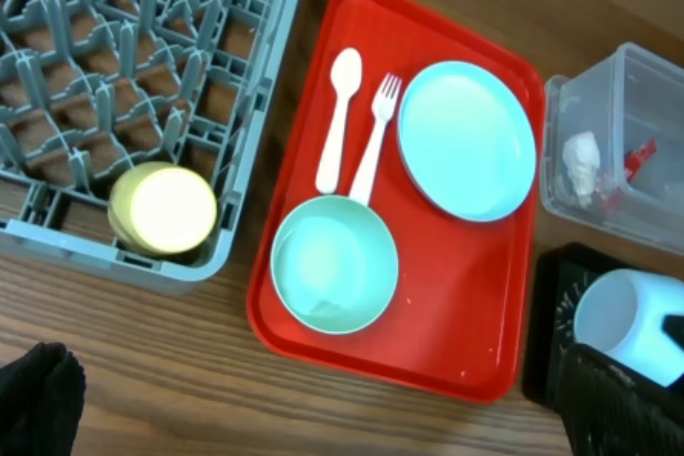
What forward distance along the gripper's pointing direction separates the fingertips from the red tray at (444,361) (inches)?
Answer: ~12.0 inches
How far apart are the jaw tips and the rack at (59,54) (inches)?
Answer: ~16.4 inches
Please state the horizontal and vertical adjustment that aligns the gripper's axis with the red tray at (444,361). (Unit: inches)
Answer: Right by 4.9 inches and down by 11.9 inches
